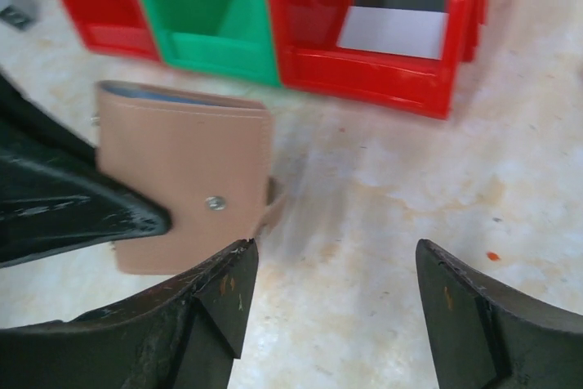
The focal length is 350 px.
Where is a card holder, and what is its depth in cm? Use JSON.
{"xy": [185, 146], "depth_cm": 16.0}
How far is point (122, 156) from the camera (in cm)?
15.9
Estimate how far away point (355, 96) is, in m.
0.228
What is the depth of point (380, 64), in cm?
20.8
